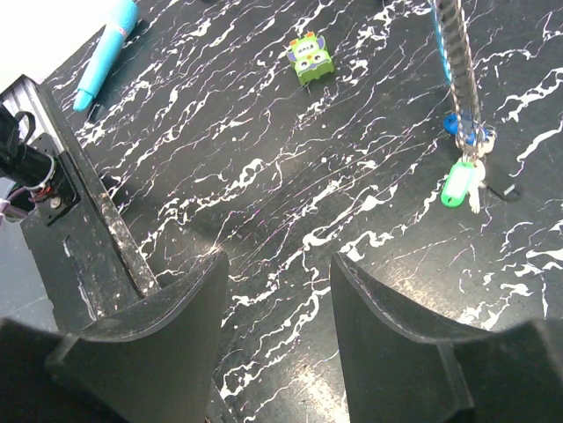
Teleop here, how wide is the lumpy green toy so I can set the jaws? Answer: I'd say 5.0 centimeters.
